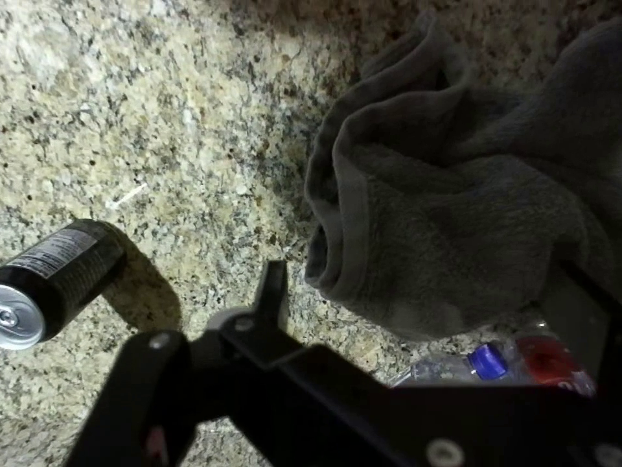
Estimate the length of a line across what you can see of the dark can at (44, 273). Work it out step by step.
Real span ≈ 6.4 cm
Edges: (28, 247), (72, 319)
Apparent span = √((72 - 28)² + (319 - 247)²) = 84 px
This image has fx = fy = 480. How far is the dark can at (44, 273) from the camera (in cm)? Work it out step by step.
Distance from the camera = focal length × real span / apparent span = 480 × 6.4 / 84 = 36.6 cm
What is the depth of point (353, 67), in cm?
37.3
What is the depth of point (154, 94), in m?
0.393
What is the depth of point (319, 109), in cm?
38.7
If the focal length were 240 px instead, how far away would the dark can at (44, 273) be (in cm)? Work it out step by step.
Distance from the camera = focal length × real span / apparent span = 240 × 6.4 / 84 = 18.3 cm
